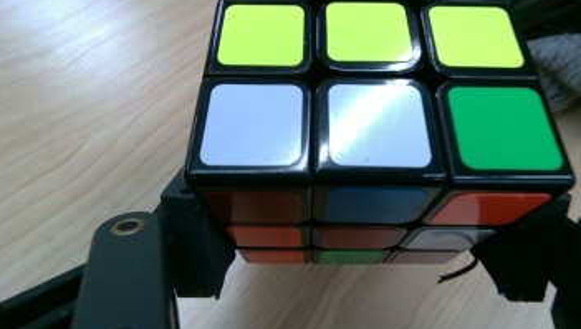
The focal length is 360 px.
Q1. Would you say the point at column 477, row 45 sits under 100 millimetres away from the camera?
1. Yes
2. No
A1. 1

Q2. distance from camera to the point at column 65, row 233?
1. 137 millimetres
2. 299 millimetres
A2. 1

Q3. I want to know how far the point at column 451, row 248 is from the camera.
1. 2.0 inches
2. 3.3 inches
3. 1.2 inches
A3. 2

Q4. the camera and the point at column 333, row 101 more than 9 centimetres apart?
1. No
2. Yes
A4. 1

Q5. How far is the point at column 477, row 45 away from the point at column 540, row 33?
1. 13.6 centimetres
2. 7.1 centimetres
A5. 1

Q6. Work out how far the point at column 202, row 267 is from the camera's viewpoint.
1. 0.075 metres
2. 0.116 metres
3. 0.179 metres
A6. 1

